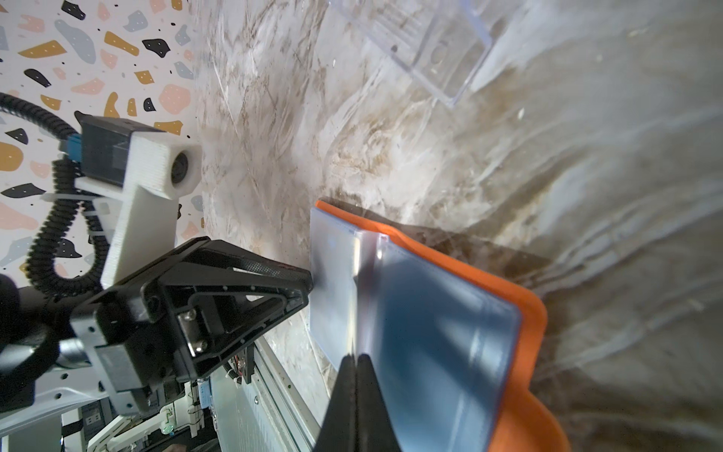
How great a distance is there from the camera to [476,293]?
8.6cm

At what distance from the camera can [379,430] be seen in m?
0.06

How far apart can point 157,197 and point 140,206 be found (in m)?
0.01

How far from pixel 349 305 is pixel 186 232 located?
65.0cm

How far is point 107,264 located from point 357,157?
15.1 centimetres

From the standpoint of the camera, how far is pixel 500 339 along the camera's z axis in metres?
0.08

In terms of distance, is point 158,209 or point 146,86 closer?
point 158,209

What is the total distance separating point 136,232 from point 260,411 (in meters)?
0.31

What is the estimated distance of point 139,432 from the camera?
98.9 cm

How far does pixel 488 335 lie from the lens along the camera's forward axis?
0.08 meters

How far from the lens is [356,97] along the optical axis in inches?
5.63

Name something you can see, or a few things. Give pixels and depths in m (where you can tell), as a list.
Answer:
- transparent acrylic rack [438,51]
- orange card holder [532,313]: 0.078 m

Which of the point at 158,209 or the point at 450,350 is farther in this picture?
the point at 158,209

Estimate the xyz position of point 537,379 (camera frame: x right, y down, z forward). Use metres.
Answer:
(0.062, 0.050, 0.086)

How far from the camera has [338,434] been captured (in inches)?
2.39

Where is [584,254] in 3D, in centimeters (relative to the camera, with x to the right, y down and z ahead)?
(6.6, 0.8, 7.4)

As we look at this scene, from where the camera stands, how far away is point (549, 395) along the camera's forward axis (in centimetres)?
8.4

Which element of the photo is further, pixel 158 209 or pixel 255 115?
pixel 255 115
